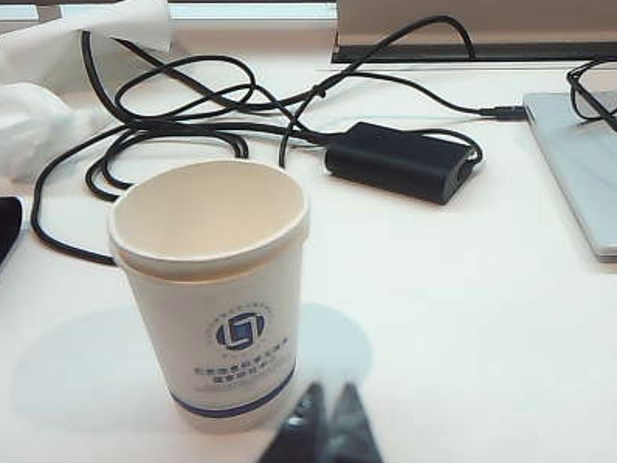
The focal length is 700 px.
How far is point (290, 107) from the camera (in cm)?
57.5
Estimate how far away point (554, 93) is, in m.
0.569
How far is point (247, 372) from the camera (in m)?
0.276
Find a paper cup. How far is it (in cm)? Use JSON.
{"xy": [208, 236], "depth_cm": 30.5}
